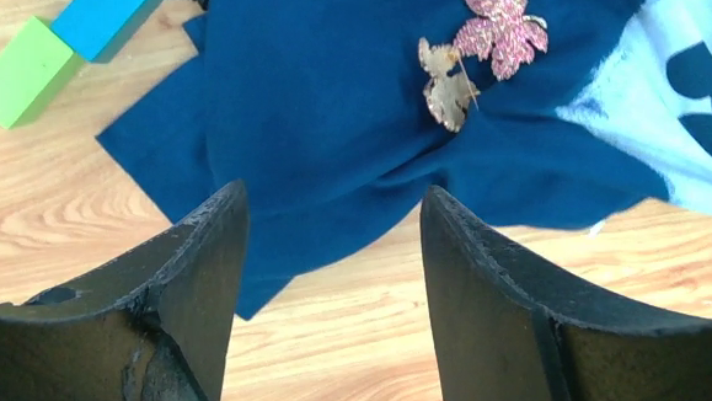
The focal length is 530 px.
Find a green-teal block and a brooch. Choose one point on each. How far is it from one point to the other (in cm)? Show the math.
Green-teal block: at (37, 62), depth ≈ 24.6 cm
Brooch: at (501, 36), depth ≈ 24.3 cm
Difference in the image plane ≈ 21.5 cm
Depth difference = 24.6 - 24.3 = 0.3 cm
Distance = sqrt(difference in the image plane^2 + depth difference^2) = sqrt(21.5^2 + 0.3^2) = 21.5 cm
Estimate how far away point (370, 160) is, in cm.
25.1
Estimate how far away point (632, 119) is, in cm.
22.7
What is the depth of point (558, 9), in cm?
24.2
